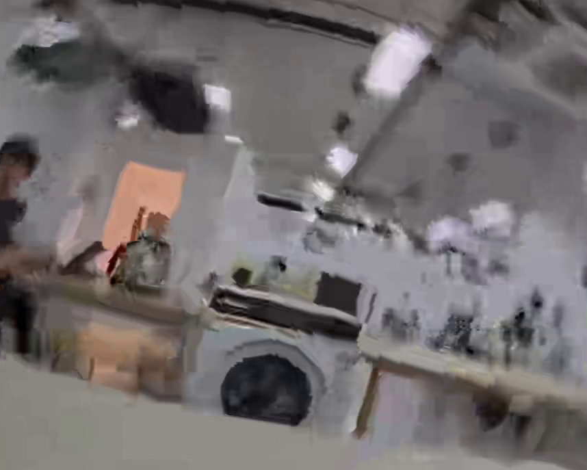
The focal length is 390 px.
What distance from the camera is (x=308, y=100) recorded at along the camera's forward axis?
26.752 feet

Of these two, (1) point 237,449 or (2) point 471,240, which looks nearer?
(1) point 237,449

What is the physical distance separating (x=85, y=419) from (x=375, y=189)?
8.363 m

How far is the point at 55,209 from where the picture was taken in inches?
213.61

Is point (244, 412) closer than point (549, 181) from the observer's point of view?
Yes

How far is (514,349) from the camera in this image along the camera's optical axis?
3.763 metres

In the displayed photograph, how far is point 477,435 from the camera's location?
3.342 m

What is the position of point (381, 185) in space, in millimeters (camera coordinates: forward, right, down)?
(8551, 1931, -1131)

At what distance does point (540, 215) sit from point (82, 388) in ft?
23.332

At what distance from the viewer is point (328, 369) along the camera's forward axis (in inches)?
54.69

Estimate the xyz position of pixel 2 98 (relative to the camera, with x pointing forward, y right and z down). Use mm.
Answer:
(4484, -4079, -2253)

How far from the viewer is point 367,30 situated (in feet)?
12.692

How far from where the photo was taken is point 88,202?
617.6 centimetres

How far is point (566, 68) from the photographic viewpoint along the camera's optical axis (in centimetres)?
283.6

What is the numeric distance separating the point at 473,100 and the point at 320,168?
3.454m

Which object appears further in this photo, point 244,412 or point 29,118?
point 29,118

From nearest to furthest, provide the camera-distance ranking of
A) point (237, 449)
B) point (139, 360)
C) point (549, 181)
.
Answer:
point (237, 449) → point (139, 360) → point (549, 181)

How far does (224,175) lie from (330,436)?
6.036m

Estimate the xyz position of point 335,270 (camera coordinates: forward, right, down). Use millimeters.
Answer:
(8145, 885, 732)

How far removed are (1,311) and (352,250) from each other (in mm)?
7380

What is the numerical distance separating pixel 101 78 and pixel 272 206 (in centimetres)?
429.3

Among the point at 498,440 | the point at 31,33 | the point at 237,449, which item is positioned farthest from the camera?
the point at 31,33

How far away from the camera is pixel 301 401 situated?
139.3 cm
